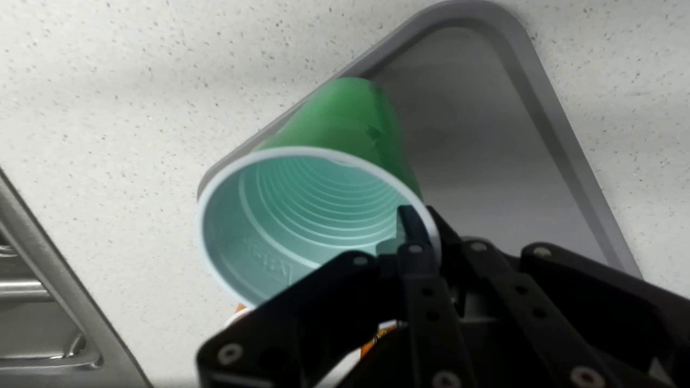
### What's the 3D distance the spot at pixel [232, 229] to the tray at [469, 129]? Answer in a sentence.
That's roughly 21.8 cm.

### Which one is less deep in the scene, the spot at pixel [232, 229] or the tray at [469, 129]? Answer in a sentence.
It looks like the spot at pixel [232, 229] is nearer.

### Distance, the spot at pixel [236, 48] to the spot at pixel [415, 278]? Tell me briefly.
Around 24.3 cm.

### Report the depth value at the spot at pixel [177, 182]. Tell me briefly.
Approximately 35.6 cm.

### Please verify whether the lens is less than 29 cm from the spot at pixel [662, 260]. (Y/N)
N

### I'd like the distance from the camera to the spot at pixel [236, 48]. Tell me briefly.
About 28.5 cm.

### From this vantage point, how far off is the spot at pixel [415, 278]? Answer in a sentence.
I'd estimate 10.2 cm.

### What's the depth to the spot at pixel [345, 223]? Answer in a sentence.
The spot at pixel [345, 223] sits about 21.8 cm away.

